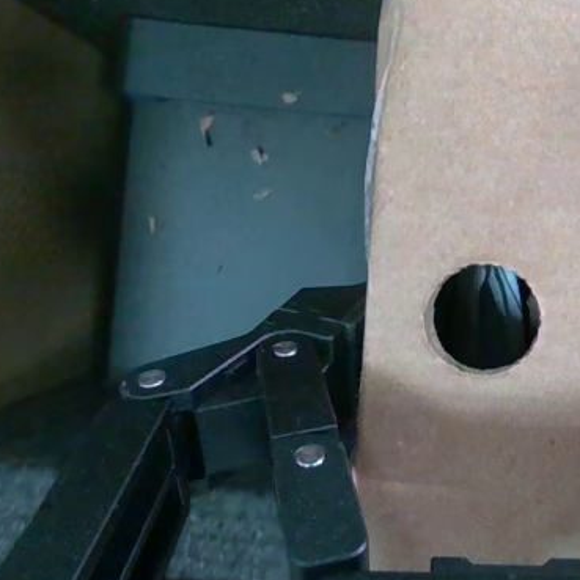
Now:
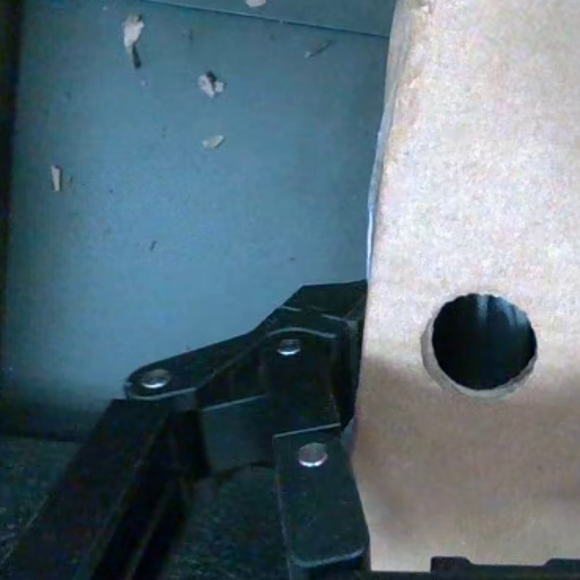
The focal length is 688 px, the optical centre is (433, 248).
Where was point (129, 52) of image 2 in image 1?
[204, 136]
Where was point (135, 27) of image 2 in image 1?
[208, 119]
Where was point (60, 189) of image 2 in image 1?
[155, 231]
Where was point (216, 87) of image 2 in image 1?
[263, 157]
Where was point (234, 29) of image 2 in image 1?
[277, 118]
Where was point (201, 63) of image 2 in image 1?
[253, 141]
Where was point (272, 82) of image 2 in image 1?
[302, 152]
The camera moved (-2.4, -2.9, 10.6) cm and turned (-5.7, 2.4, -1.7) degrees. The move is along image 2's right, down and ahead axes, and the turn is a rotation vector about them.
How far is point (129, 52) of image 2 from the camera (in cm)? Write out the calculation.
Match in image 1: (204, 136)
Lens distortion: small
Without the rotation = (204, 136) rotated by (5.7, -2.4, 1.7) degrees = (171, 55)
Disparity in x = 171 - 129 = 42 px
Pixels from centre = 171 - 433 = -262 px
Depth = (focal length * move right - pixels from centre * move ahead) / disparity = (688 * (-2.4) - (-262) * 10.6) / 42 = (-1651.2 - (-2777.2)) / 42 = 1126 / 42 = 26.8 cm
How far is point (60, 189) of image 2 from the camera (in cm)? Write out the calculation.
Match in image 1: (155, 231)
Lens distortion: small
Without the rotation = (155, 231) rotated by (5.7, -2.4, 1.7) degrees = (120, 152)
Disparity in x = 120 - 60 = 60 px
Pixels from centre = 120 - 433 = -313 px
Depth = (focal length * move right - pixels from centre * move ahead) / disparity = (688 * (-2.4) - (-313) * 10.6) / 60 = (-1651.2 - (-3317.8)) / 60 = 1666.6 / 60 = 27.8 cm
